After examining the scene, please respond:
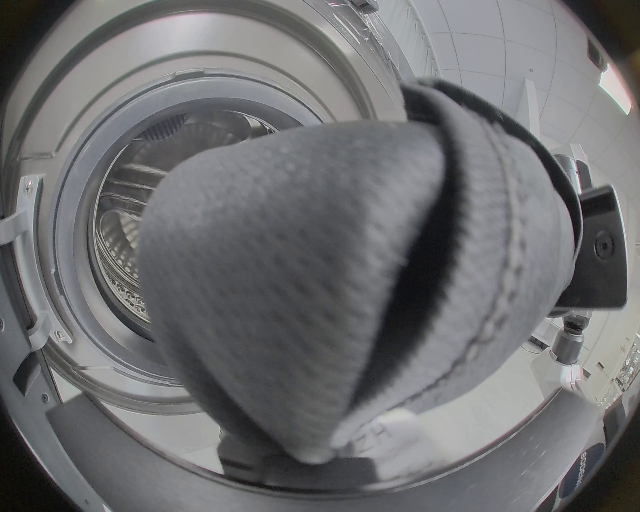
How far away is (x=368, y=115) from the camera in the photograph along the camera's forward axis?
17.3 centimetres

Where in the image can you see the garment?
(300, 280)

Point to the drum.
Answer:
(123,220)

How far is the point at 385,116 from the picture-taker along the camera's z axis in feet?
0.617

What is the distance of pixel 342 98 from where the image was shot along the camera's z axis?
142mm
